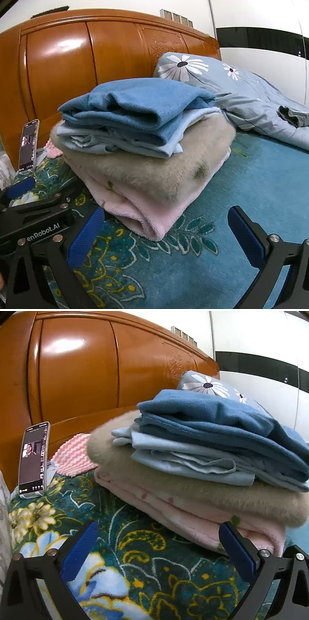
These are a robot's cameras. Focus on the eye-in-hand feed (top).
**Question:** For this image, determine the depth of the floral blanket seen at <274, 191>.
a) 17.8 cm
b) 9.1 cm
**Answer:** a

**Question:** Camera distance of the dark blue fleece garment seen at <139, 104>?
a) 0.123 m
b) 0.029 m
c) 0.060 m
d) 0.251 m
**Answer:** a

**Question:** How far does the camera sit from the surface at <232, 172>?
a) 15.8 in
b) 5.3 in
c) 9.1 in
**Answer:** c

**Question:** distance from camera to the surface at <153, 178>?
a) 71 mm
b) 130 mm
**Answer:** b

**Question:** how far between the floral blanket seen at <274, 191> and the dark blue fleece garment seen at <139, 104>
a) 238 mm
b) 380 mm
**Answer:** a

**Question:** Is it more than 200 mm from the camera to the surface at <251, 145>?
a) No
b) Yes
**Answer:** b

